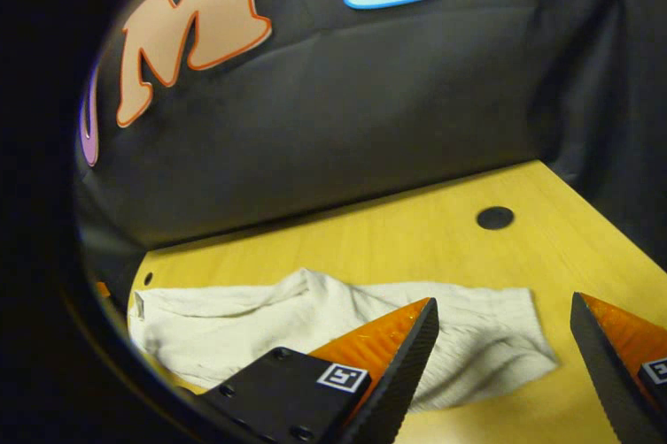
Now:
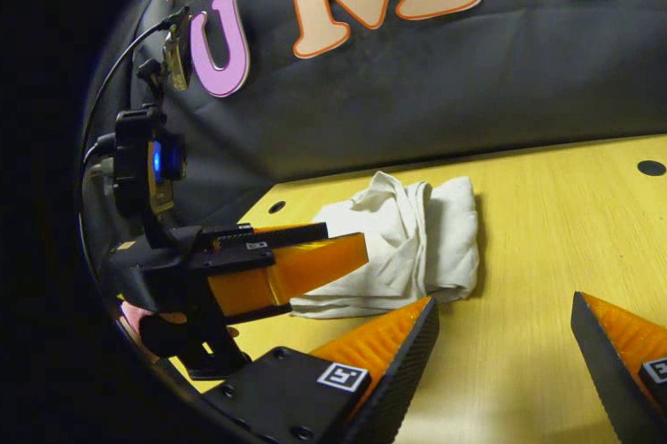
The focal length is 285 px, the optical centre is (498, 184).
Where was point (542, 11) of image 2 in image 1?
[340, 32]
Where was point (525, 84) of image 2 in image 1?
[322, 129]
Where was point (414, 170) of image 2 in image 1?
[243, 239]
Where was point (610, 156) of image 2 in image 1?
[446, 206]
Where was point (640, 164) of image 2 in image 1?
[482, 214]
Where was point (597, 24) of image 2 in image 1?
[408, 37]
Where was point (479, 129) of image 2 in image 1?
[286, 190]
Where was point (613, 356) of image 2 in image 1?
on the gripper
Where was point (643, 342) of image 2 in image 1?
on the gripper
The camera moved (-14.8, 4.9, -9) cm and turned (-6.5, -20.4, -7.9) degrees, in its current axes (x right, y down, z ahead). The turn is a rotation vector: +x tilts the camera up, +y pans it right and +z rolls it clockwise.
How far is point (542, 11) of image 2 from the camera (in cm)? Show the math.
Same point in image 1: (340, 32)
Lens distortion: too large to triangulate
Depth ~ 39.8 cm
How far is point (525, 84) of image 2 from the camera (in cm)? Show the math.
Same point in image 1: (322, 129)
Lens distortion: too large to triangulate
Depth ~ 48.0 cm
